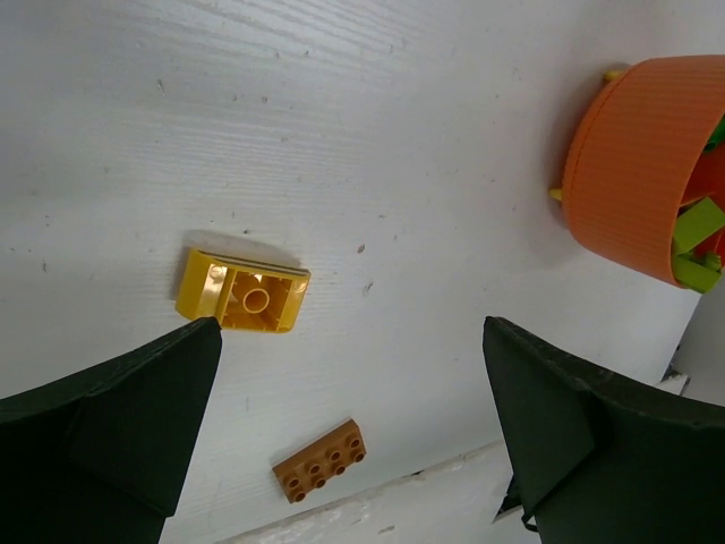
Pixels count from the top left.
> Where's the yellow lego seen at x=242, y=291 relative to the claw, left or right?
Left.
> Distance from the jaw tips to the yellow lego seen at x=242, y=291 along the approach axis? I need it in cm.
Roughly 4.6 centimeters.
